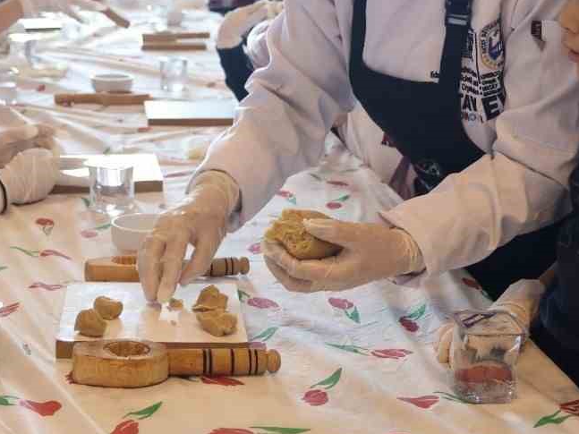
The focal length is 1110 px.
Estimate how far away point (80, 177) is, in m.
2.08
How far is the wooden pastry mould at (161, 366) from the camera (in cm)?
126.9
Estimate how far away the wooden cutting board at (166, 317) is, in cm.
136.2
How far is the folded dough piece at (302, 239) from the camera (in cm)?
134.4
